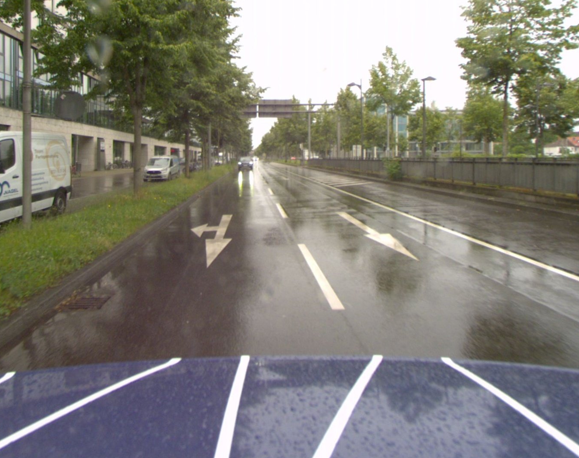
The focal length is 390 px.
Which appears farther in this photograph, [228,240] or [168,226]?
[168,226]

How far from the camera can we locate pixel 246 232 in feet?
28.5

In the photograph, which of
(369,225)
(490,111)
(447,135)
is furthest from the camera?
(447,135)

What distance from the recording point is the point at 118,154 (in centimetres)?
4726

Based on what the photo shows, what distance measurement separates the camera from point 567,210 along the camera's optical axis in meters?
10.1

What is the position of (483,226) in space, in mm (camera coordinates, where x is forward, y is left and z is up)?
(13824, -6236, 178)

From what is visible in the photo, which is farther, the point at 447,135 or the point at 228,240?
the point at 447,135

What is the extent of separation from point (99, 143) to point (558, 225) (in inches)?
1579

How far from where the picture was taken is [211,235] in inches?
337

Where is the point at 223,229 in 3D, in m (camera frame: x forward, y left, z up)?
(9.30, 1.61, 0.02)

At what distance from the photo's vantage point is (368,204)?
43.1 feet

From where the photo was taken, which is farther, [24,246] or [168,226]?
[168,226]

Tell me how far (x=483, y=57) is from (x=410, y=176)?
8.38 meters

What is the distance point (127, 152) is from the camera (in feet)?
164

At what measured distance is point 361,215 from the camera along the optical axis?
10.7 metres

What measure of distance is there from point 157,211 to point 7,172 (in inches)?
144

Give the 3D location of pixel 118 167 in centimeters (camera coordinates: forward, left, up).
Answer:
(4320, 2004, 706)

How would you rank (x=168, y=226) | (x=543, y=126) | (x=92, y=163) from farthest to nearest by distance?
1. (x=543, y=126)
2. (x=92, y=163)
3. (x=168, y=226)

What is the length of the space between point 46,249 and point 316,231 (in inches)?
205

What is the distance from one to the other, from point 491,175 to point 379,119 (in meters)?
50.2

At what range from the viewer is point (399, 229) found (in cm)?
890

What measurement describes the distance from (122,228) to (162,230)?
1299mm

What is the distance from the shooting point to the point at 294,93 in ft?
196
